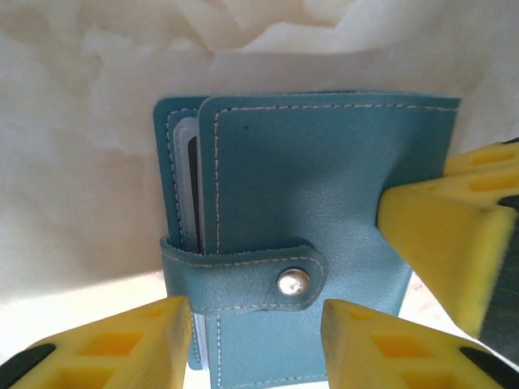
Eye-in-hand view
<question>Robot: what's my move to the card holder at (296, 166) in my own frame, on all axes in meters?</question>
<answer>right: 0.010, up: 0.043 and forward: 0.009</answer>
